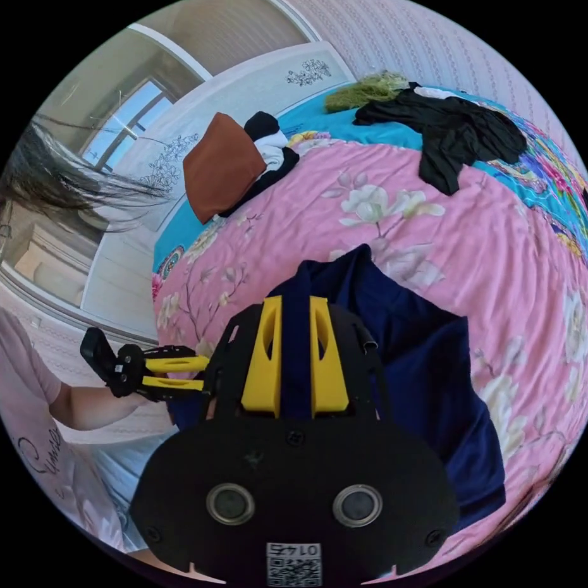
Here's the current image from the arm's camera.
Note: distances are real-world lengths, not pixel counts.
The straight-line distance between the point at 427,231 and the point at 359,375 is 20.6cm.
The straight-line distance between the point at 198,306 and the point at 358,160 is 43.7cm.
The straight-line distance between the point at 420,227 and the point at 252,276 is 25.7cm.
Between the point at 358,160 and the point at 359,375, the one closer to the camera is the point at 359,375.
